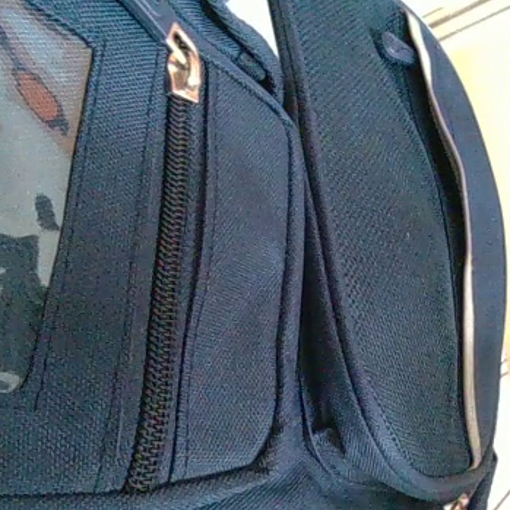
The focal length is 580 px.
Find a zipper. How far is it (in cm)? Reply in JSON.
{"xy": [186, 70], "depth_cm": 14.9}
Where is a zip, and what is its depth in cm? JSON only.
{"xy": [471, 421], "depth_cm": 23.5}
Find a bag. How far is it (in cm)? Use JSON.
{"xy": [234, 228], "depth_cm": 15.2}
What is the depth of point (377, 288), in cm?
19.2
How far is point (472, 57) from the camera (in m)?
0.698
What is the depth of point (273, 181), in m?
0.169
